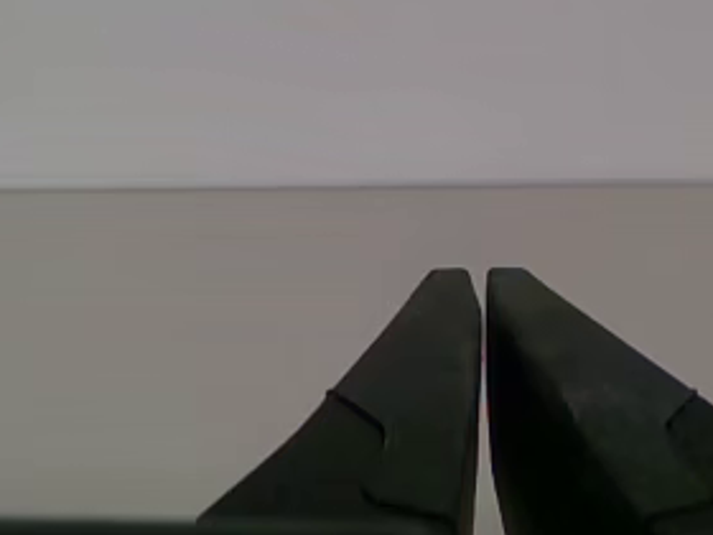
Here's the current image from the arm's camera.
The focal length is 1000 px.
Out of the spot at (352,121) and the spot at (393,459), closest to the camera is the spot at (393,459).
The distance separating the spot at (176,72) and the spot at (459,352) is roughly 52.1 cm.
The spot at (120,340) sits 52.5 cm from the camera.
Of the spot at (309,14) and the spot at (681,459), the more remote from the camera is the spot at (309,14).
Of the spot at (176,72) and the spot at (459,352), the one with the larger depth is the spot at (176,72).
The spot at (120,340) lies at a distance from the spot at (681,459) of about 48.2 cm.
The segment joining the spot at (309,14) and the spot at (393,459) has a length of 51.7 cm.
